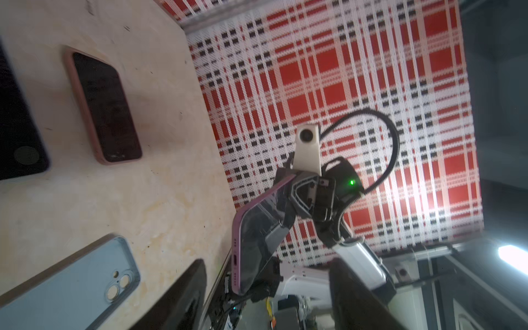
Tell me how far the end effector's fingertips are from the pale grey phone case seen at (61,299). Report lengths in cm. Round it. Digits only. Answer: 24
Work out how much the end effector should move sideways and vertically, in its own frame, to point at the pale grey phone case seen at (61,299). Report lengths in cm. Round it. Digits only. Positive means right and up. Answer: (-21, -11)
